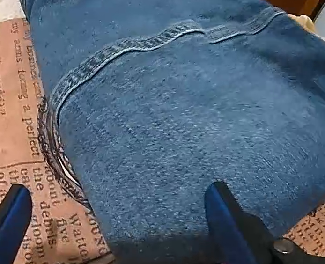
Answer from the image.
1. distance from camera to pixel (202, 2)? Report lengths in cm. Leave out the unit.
20.9
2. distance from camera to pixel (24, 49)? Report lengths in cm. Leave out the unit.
22.1
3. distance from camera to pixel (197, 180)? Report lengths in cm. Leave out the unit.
12.6
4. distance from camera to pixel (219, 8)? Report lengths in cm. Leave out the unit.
20.8
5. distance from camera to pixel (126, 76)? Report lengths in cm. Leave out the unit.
15.2
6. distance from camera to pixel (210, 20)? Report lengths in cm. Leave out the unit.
20.0
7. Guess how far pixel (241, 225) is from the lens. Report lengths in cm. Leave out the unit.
8.9
